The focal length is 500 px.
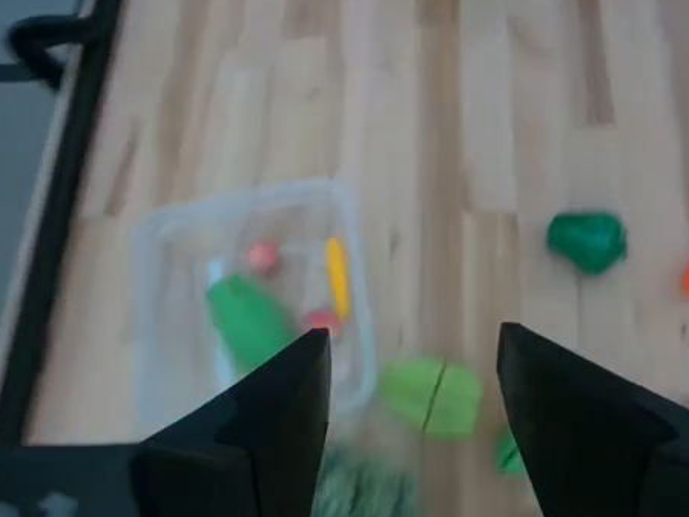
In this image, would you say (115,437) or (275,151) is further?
(275,151)

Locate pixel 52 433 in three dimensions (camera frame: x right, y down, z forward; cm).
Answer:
(-23.9, 14.3, 41.4)

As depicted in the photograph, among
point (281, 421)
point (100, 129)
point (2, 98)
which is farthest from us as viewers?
point (2, 98)

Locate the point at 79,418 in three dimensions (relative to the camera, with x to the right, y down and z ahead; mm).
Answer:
(-218, 131, 414)

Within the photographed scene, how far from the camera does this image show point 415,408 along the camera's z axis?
1.144 feet

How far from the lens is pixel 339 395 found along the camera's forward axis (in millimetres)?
388

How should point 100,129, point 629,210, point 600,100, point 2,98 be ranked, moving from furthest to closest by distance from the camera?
point 2,98
point 100,129
point 600,100
point 629,210

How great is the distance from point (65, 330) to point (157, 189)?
148mm

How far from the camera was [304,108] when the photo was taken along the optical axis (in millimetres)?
474

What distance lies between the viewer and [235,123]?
0.481m

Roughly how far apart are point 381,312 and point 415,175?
4.92 inches

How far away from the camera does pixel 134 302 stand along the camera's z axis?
0.439 meters

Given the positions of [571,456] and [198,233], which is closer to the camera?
[571,456]

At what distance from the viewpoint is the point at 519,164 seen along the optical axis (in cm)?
42.4

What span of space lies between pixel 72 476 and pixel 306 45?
514mm

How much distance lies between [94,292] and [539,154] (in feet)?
1.343

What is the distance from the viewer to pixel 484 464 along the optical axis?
0.358 m

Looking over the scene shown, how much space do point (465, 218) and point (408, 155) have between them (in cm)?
7.8

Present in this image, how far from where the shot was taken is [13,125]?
1634 mm

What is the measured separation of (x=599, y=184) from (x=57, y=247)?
1.576 ft

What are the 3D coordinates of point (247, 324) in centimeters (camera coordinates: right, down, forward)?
(-7.0, 4.8, 36.8)

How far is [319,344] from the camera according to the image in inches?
3.80

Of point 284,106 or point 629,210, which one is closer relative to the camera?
point 629,210
